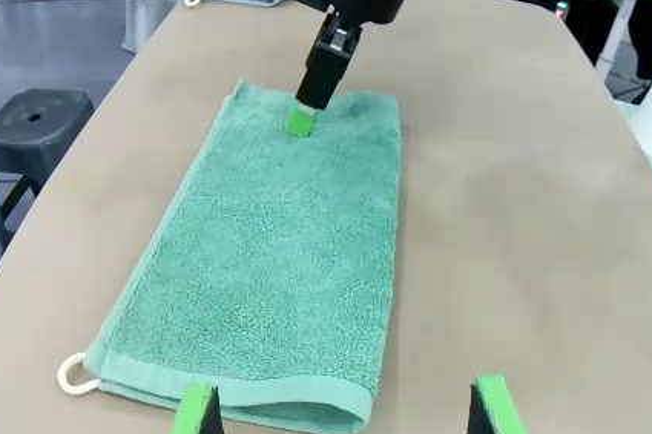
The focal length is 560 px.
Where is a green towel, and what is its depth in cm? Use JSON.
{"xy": [256, 295], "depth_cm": 37.2}
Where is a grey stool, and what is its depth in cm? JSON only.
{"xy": [34, 128], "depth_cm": 122.0}
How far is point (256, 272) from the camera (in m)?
0.386
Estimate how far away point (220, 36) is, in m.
0.641
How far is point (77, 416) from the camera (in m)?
0.295
